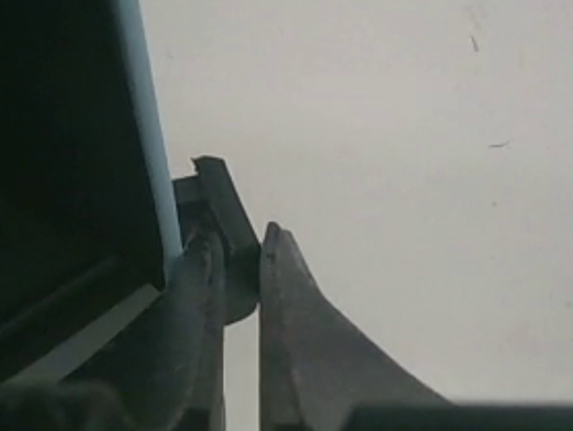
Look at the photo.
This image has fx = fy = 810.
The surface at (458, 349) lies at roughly 15.1 inches from the camera.
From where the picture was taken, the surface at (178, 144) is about 15.5 inches away.
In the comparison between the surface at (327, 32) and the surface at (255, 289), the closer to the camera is the surface at (255, 289).
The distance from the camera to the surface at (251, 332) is 14.3 inches.
